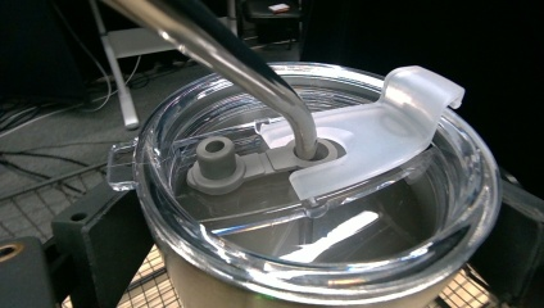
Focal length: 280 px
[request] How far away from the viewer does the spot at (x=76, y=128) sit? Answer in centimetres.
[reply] It's roughly 148.5 cm from the lens.
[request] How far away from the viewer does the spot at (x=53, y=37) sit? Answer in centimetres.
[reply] It's roughly 127.9 cm from the lens.
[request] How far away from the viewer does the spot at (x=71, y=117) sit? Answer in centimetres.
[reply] It's roughly 156.2 cm from the lens.
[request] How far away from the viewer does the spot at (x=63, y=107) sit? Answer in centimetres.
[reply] It's roughly 163.0 cm from the lens.
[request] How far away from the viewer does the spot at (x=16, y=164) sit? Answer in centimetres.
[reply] It's roughly 126.8 cm from the lens.
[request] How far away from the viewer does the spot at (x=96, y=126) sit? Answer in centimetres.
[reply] It's roughly 150.5 cm from the lens.
